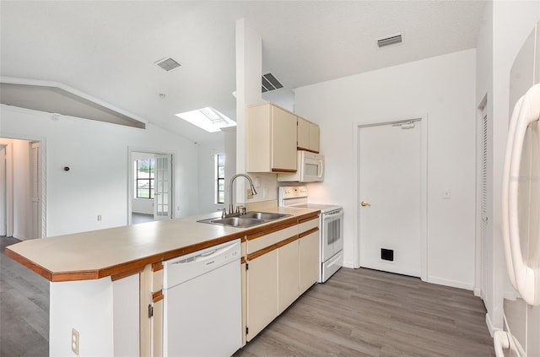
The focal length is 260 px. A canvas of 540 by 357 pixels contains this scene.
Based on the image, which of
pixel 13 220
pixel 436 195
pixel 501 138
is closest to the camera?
pixel 501 138

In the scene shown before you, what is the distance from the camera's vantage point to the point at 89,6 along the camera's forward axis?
2.60 meters

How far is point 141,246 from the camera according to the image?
1.38m

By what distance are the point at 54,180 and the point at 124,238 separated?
14.9 feet

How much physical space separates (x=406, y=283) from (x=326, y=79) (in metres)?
2.95

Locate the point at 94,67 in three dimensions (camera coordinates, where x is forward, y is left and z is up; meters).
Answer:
(3.93, 2.67, 1.70)

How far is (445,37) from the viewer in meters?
2.81

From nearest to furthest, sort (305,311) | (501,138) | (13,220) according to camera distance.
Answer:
1. (501,138)
2. (305,311)
3. (13,220)

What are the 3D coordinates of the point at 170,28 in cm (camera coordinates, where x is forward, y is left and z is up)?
(298, 116, 174)

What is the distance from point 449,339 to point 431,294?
87 centimetres

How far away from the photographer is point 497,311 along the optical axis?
2.07 meters

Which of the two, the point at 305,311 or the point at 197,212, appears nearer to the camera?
the point at 305,311

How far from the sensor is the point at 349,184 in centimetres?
369

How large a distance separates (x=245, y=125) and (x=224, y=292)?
5.79ft

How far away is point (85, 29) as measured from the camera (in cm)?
297

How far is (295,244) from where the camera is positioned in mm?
2547

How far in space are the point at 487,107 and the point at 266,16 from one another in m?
2.32

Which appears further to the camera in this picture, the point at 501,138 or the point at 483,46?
the point at 483,46

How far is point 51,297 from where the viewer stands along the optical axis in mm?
1411

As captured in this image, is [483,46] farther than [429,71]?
No

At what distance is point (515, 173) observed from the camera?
2.30 feet

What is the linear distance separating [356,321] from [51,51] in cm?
487

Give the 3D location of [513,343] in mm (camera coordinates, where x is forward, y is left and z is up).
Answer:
(845, -800, -540)
